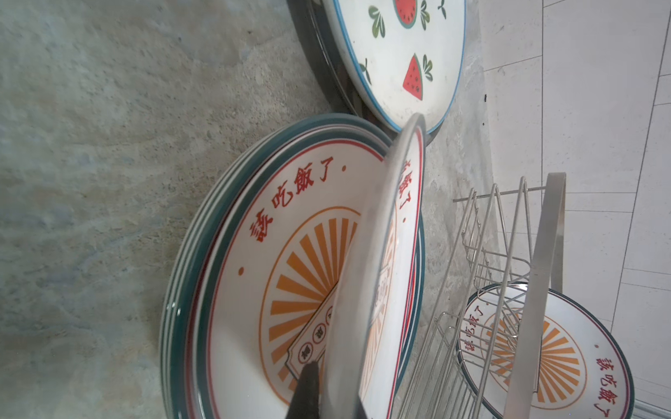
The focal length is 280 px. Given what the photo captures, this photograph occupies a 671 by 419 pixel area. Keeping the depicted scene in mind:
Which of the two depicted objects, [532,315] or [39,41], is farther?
[532,315]

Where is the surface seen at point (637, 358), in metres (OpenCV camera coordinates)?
(0.669, 0.309, 0.642)

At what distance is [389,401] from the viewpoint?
7.54 inches

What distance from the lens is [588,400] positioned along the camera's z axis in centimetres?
31.8

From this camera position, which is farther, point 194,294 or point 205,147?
point 205,147

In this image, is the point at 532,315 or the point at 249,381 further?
the point at 532,315

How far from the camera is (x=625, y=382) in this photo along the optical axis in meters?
0.314

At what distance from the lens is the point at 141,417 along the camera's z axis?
11.1 centimetres

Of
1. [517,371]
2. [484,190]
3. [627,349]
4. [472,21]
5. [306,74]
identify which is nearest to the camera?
[306,74]

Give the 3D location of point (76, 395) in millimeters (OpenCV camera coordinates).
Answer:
(-97, 65, 94)

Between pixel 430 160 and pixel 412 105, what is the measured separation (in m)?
0.099

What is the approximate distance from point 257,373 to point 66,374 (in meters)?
0.070

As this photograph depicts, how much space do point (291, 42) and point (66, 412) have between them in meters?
0.190

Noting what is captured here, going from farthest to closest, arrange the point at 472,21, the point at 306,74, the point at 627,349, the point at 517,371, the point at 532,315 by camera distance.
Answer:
the point at 627,349 > the point at 472,21 > the point at 532,315 > the point at 517,371 > the point at 306,74

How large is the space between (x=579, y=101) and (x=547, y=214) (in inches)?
11.77

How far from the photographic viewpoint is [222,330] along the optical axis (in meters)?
0.103

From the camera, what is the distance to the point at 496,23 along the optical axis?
0.460 metres

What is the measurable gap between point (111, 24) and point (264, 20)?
0.239ft

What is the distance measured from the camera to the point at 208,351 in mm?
97

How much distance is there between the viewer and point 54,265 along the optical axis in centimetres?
8.9

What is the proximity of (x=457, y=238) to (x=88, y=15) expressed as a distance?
415 mm

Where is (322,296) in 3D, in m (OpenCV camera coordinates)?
(-0.008, 0.046, 0.151)

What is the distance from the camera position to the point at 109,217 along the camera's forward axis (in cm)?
10.1
